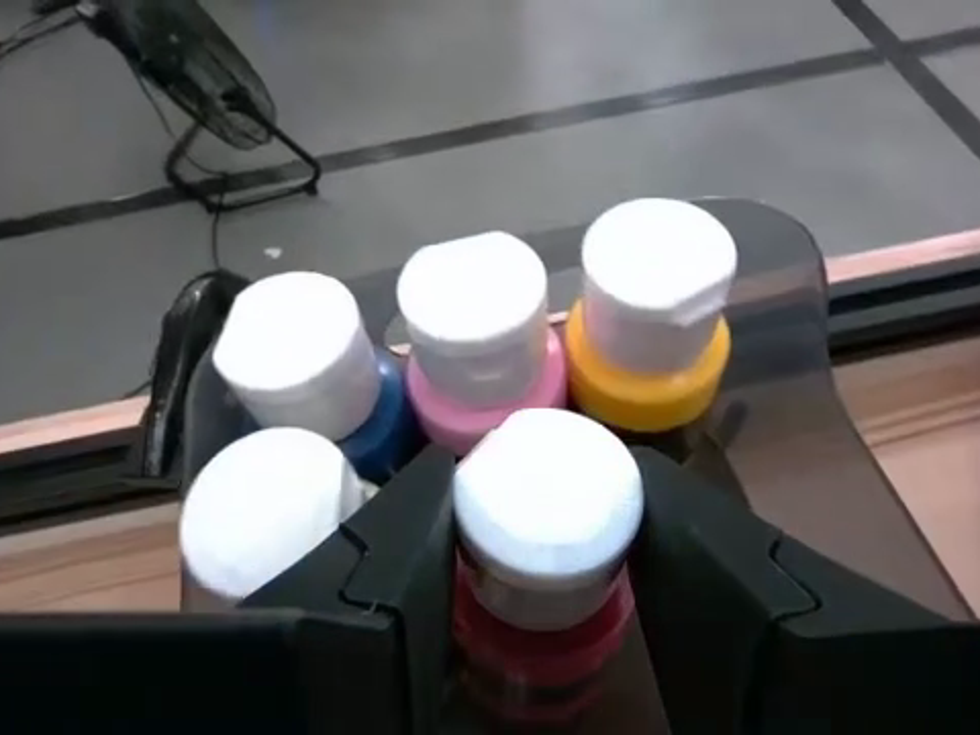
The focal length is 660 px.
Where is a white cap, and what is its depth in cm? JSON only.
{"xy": [292, 354], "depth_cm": 11.2}
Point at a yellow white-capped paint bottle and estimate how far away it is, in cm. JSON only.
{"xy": [646, 339], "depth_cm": 11.4}
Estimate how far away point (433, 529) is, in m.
0.08
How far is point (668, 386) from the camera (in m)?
0.12
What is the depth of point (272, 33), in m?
2.07
